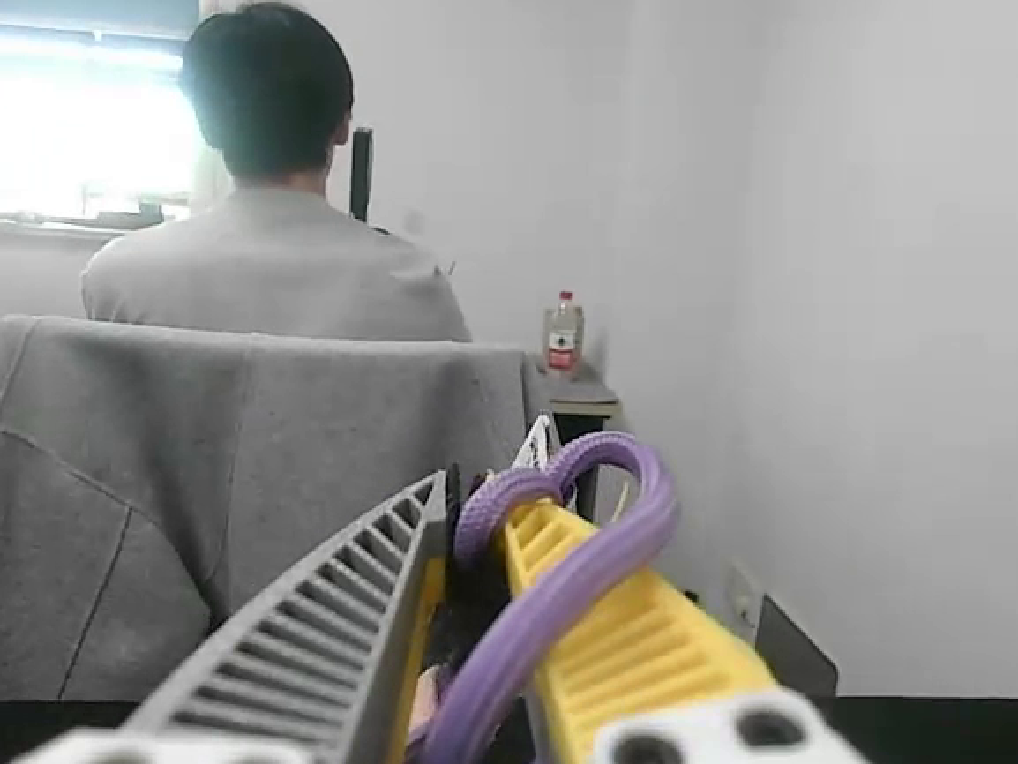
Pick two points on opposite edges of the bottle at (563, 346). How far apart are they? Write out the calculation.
Real size: about 23.5 cm
Edges: (563, 292), (563, 378)
Apparent size = 378 - 292 = 86 px
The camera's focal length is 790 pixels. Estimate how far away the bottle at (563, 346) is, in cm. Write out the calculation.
Depth = focal length * real size / apparent size = 790 * 23.5 / 86 = 215.9 cm
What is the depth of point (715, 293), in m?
1.937
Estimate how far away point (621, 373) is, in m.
2.139
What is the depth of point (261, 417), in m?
0.684
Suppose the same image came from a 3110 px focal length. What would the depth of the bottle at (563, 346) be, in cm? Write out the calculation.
Depth = focal length * real size / apparent size = 3110 * 23.5 / 86 = 849.8 cm
